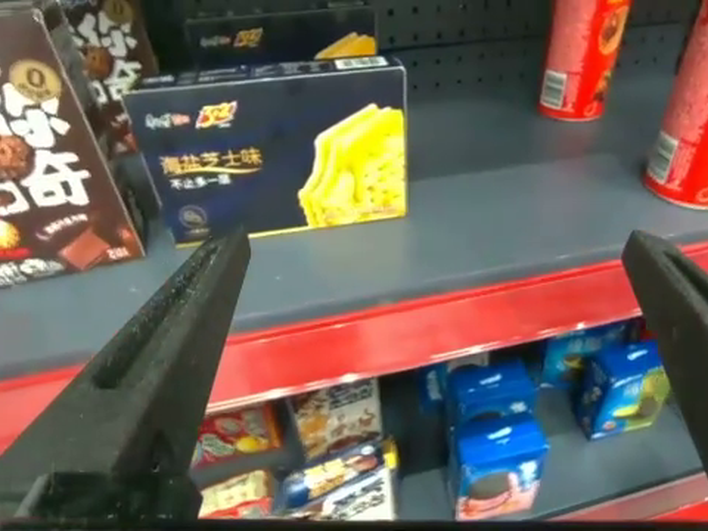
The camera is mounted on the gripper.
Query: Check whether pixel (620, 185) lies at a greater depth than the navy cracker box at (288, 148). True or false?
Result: True
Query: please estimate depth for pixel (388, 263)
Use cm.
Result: About 31cm
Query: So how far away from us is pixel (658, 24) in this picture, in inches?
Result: About 22in
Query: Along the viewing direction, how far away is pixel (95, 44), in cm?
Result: About 40cm
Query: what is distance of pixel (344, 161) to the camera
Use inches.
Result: About 13in
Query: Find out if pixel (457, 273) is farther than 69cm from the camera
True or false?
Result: False
